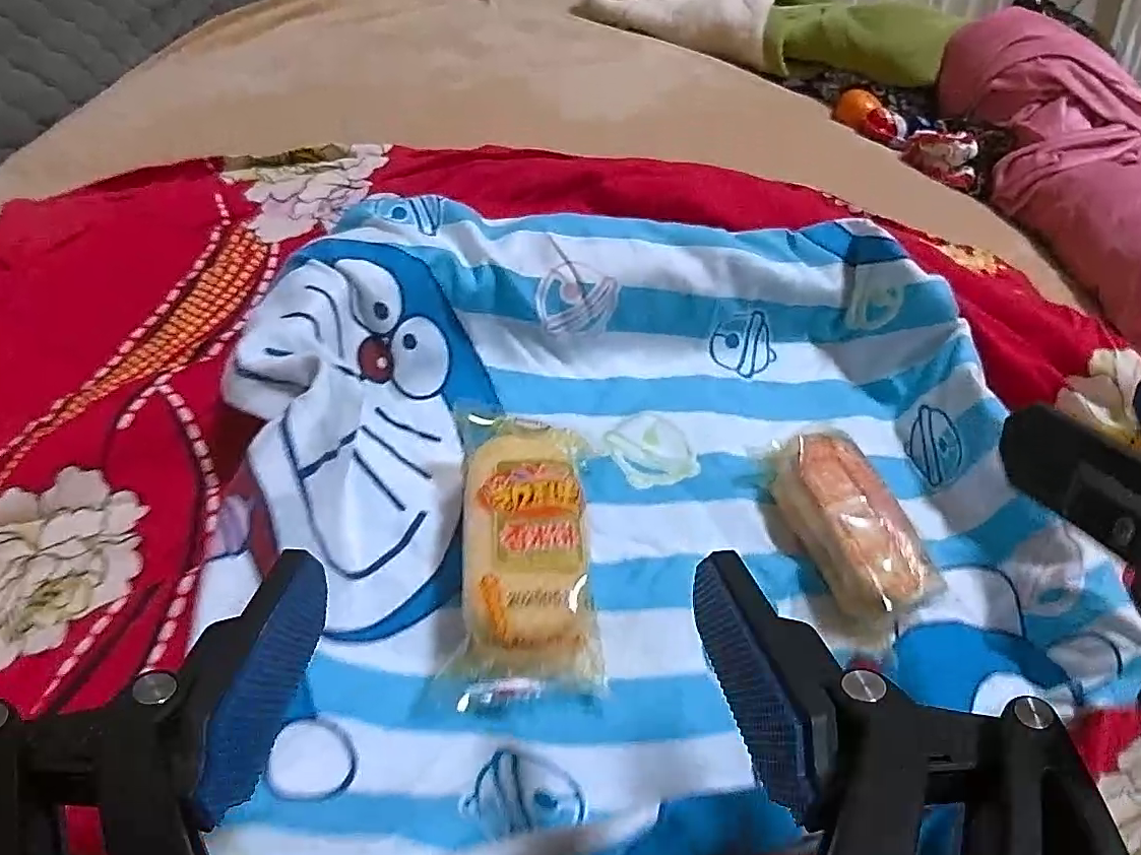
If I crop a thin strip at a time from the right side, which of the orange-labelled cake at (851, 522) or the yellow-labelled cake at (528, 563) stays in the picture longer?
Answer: the yellow-labelled cake
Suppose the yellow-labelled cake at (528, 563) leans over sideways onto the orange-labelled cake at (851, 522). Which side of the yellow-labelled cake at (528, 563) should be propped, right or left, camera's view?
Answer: right
